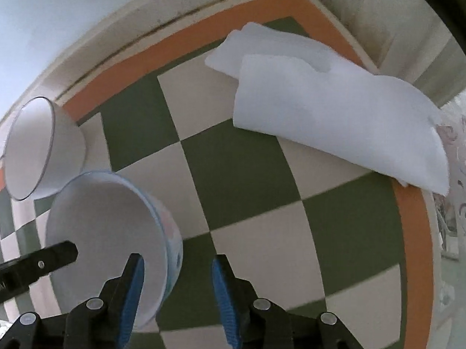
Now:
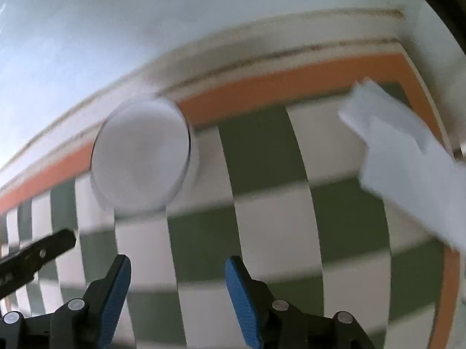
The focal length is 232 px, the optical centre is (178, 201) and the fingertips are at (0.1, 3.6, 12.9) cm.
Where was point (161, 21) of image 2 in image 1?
[40, 28]
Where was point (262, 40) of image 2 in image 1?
[131, 20]
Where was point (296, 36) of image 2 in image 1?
[167, 6]
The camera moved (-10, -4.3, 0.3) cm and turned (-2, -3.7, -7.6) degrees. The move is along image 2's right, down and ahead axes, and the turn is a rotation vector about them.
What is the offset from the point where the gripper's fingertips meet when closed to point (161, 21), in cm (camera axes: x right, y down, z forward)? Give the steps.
In image 1: (40, 28)
Lens distortion: too large to triangulate
Estimated depth ≈ 15.6 cm
Right of the camera ≈ -1.5 cm
Down from the camera ≈ -15.8 cm
From the fingertips = (right, down, depth) − fingertips = (-1.5, -15.8, 15.6) − (0.1, 3.6, 12.9) = (-1.6, -19.4, 2.7) cm
Between the fingers? no
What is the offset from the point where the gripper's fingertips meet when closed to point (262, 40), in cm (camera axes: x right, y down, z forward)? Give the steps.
In image 1: (131, 20)
Lens distortion: too large to triangulate
Estimated depth ≈ 18.2 cm
Right of the camera ≈ 8.6 cm
Down from the camera ≈ -16.5 cm
From the fingertips = (right, down, depth) − fingertips = (8.6, -16.5, 18.2) − (0.1, 3.6, 12.9) = (8.5, -20.1, 5.3) cm
Between the fingers? no
